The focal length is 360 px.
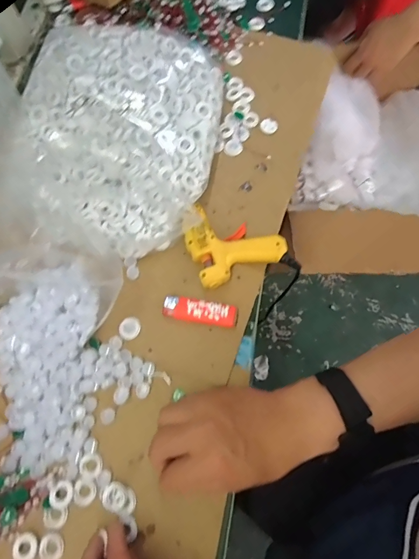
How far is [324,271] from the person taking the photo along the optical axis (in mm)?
723

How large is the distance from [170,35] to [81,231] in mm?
305

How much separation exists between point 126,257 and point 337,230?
478 mm

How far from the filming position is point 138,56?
462 mm

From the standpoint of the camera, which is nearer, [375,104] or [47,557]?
[47,557]

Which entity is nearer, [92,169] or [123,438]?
[123,438]

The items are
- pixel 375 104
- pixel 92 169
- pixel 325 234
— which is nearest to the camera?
pixel 92 169

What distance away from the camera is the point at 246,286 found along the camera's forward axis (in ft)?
1.372

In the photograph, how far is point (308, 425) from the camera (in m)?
0.327

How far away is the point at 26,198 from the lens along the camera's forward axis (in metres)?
0.421

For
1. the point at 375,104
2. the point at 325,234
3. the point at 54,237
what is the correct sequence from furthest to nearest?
the point at 375,104 → the point at 325,234 → the point at 54,237

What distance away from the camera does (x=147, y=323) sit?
40.1 cm

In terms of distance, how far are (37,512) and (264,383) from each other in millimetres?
801

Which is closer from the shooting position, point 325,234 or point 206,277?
point 206,277

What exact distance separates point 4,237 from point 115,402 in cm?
22.3

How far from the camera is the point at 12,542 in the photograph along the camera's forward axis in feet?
1.116

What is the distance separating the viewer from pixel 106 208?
1.417ft

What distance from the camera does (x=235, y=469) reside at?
298 mm

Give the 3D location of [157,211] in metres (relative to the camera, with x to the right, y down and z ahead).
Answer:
(-0.061, -0.081, 0.420)

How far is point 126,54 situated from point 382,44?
55.4cm

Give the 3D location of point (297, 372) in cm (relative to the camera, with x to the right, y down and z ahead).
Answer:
(26.7, 28.3, 108.3)

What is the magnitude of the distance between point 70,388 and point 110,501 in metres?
0.117

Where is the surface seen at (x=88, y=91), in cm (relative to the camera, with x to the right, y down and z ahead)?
(-15.4, -23.8, 45.0)
